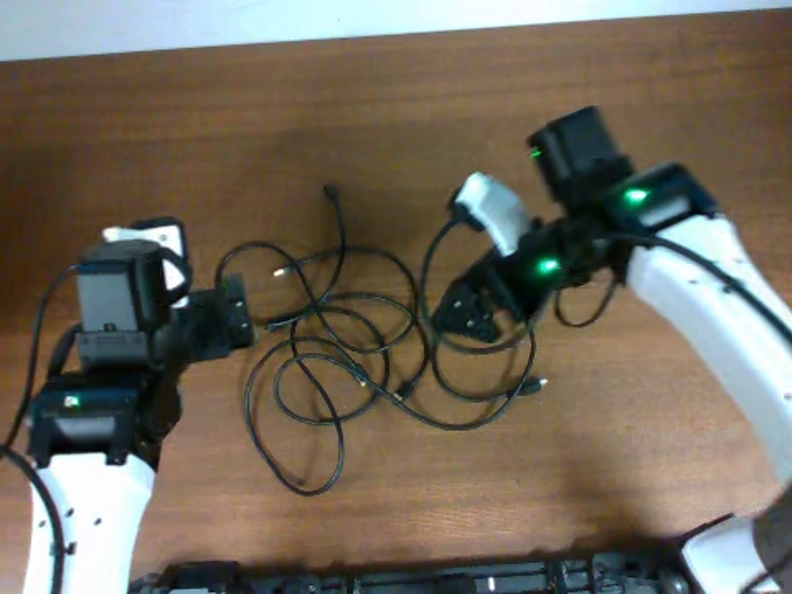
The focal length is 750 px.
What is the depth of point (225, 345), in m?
0.672
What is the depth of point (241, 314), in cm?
68.6
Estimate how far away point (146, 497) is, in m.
0.499
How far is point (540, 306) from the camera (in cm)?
67.1
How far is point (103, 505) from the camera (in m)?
0.461
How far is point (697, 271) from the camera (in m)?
0.491
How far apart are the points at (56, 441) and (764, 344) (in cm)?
44.5
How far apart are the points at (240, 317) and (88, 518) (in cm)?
26.0
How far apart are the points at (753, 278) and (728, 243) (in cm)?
2.9
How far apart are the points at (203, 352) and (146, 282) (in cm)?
14.0
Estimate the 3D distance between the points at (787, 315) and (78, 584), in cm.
45.7
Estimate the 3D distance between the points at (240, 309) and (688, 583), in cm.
48.5
